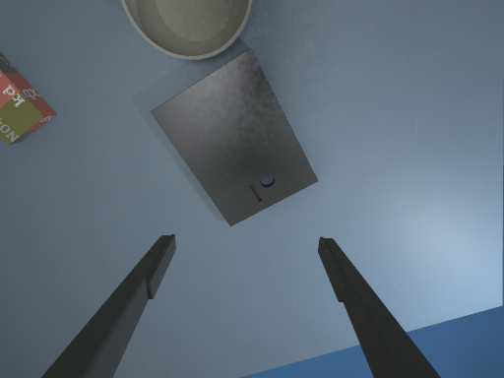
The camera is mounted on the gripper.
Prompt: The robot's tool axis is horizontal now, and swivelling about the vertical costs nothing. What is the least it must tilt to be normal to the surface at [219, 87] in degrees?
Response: 90

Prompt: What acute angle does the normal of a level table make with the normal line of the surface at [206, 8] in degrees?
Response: 0

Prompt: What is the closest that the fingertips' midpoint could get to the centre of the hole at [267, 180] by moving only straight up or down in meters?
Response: 0.06

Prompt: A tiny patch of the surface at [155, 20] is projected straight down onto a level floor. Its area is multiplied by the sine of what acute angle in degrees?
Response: 37

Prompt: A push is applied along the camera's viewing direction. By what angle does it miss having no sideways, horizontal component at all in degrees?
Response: 23

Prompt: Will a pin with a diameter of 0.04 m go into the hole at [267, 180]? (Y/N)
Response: N

